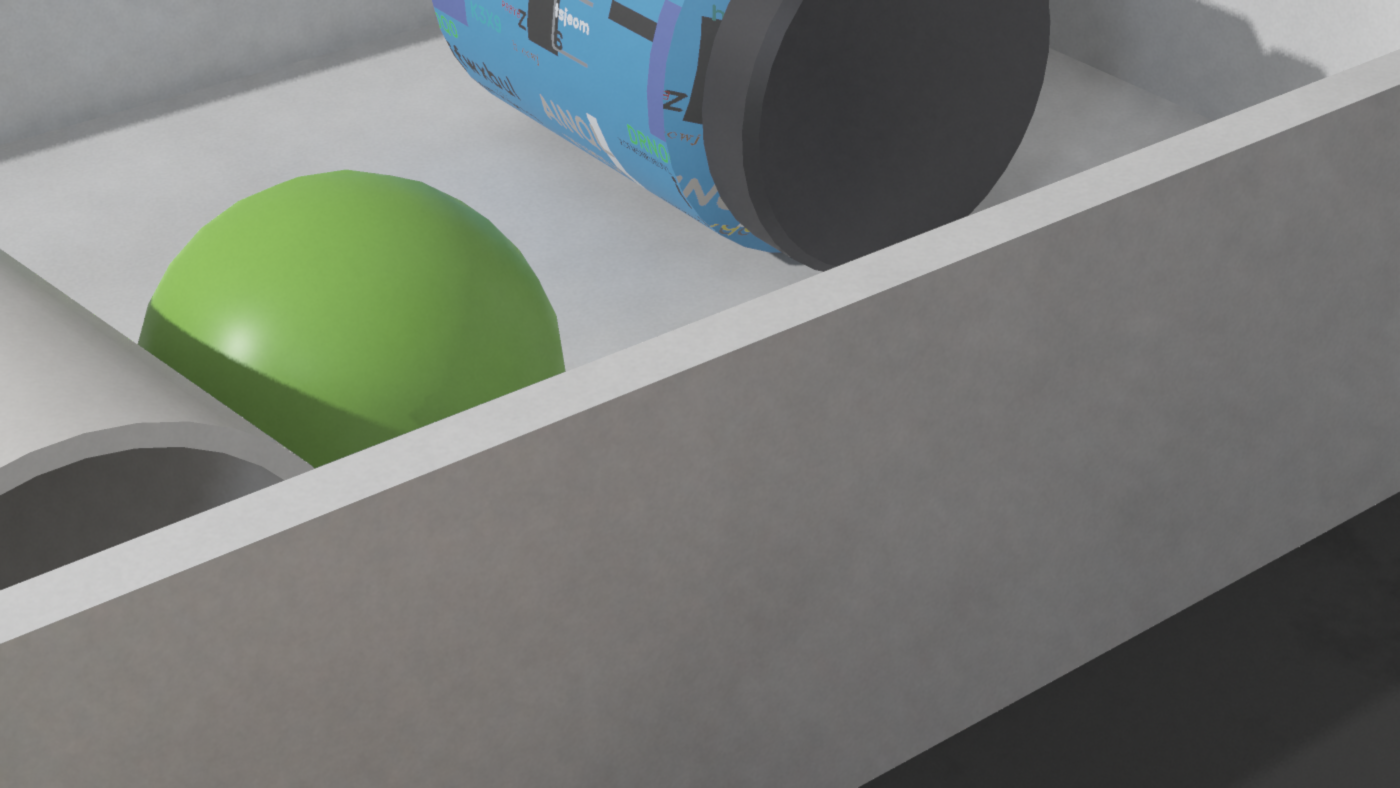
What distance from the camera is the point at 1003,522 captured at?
0.923 ft

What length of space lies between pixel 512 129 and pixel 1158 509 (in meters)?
0.20

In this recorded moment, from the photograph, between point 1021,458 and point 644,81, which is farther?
point 644,81

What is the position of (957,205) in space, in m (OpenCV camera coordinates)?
(0.047, -0.034, 0.395)

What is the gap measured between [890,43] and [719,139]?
3.3 cm

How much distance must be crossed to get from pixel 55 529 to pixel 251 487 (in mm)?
49

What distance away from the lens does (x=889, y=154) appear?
0.38 m

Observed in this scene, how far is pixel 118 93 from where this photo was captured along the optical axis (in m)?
0.46

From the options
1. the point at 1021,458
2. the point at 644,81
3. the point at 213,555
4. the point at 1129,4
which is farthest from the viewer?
the point at 1129,4

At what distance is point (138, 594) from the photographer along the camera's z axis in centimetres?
20.2

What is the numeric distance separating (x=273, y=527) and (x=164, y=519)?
8.3 centimetres

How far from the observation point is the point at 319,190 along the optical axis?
0.29m

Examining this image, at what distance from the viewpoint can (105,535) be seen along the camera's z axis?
0.29 meters

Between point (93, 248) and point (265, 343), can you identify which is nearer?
point (265, 343)

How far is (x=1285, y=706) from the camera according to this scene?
0.30m

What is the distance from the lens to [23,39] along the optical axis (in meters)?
0.44

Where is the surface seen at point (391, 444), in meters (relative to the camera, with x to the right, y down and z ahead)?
(-0.032, 0.005, 0.222)

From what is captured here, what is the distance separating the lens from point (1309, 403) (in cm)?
31.5

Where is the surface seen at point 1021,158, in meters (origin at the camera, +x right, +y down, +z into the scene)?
(0.065, -0.047, 0.438)

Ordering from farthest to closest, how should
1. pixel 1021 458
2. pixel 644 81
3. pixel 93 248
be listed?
1. pixel 93 248
2. pixel 644 81
3. pixel 1021 458

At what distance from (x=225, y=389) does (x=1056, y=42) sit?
0.843ft

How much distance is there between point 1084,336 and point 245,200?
0.379 feet

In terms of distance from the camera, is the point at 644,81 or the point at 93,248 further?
the point at 93,248
